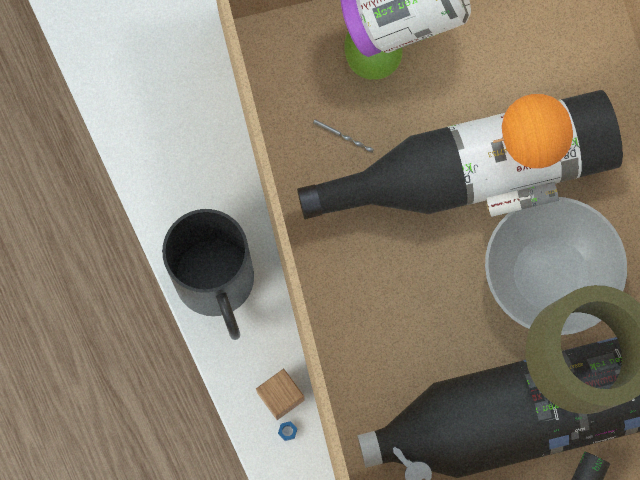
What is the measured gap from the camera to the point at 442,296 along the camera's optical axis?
60.06 inches

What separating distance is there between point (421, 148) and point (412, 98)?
0.339 ft

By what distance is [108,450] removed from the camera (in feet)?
7.59

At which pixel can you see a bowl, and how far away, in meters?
(552, 259), 1.529 meters

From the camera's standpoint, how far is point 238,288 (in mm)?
1459

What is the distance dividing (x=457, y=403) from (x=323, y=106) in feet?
1.10

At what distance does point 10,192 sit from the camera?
94.67 inches

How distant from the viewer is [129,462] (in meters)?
2.31

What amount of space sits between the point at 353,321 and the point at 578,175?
25.2cm

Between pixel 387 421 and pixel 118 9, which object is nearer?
pixel 387 421

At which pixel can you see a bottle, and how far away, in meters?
[469,165], 1.479 meters

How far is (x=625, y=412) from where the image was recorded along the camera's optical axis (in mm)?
1419

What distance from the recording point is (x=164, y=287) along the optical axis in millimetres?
1533

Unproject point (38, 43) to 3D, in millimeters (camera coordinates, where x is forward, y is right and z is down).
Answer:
(2460, -430, -300)

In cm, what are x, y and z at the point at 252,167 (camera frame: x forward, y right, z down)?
(156.0, -6.5, -7.0)

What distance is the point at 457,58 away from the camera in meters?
1.58

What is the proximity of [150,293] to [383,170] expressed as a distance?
938 millimetres
